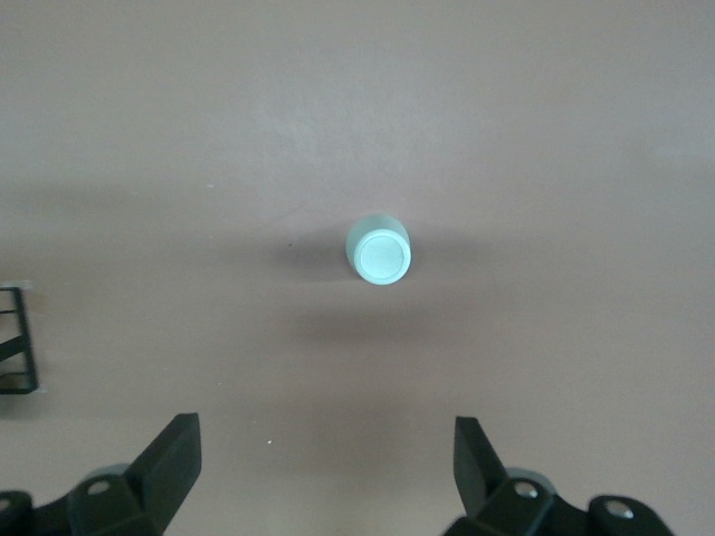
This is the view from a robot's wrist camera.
whats the distance gripper tips -> the light blue cup
Answer in centimetres. -> 27.4 centimeters
